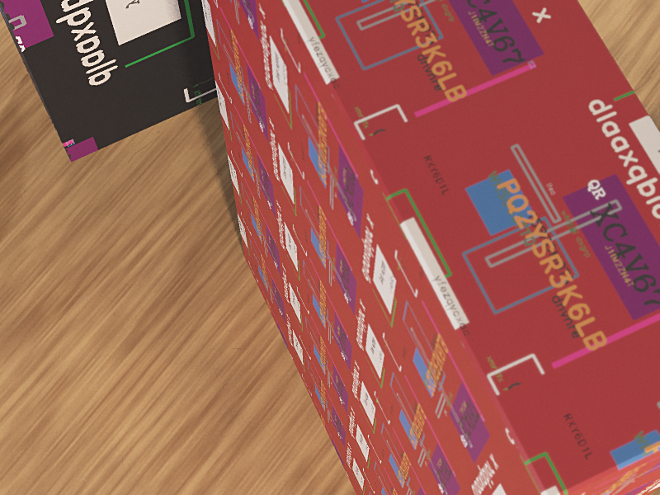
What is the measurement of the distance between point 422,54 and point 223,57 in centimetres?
12.9

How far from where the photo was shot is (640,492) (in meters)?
0.317

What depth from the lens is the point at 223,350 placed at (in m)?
0.552

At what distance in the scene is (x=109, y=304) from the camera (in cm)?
55.9

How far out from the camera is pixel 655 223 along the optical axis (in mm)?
241

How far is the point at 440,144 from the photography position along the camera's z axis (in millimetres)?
247

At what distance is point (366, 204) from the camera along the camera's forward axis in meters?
0.264

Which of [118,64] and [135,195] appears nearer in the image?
[118,64]

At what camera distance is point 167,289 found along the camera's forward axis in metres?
0.562

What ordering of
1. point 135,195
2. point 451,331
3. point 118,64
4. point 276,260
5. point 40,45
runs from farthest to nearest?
1. point 135,195
2. point 118,64
3. point 40,45
4. point 276,260
5. point 451,331

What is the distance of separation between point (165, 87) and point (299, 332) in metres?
0.147

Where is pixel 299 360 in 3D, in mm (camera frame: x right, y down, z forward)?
(-13, 47, 525)

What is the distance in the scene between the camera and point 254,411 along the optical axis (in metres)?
0.542

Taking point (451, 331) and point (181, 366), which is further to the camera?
point (181, 366)

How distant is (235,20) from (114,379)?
26.0 cm

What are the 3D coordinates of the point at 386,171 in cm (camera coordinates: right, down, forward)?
(1.1, -1.5, 24.5)

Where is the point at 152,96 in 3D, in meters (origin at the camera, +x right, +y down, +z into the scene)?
(-0.080, -0.068, 0.566)

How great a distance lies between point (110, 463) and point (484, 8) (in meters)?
0.334

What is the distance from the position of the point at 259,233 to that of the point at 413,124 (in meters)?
0.228

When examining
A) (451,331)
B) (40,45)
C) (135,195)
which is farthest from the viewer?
(135,195)

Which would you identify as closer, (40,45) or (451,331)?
(451,331)

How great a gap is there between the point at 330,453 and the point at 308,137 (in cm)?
26.6

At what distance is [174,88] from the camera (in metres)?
0.570
